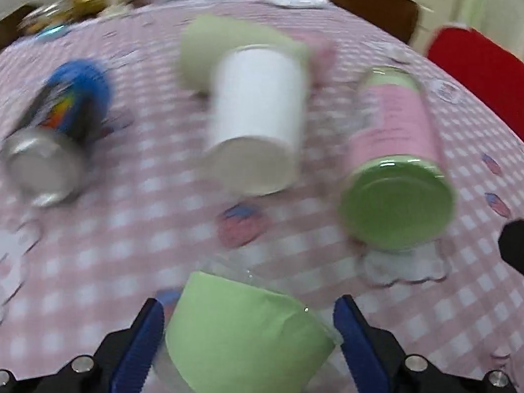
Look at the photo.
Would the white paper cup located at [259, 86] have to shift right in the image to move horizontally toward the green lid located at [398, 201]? Yes.
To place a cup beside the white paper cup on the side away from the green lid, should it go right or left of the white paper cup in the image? Left.
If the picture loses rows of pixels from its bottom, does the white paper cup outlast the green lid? Yes.
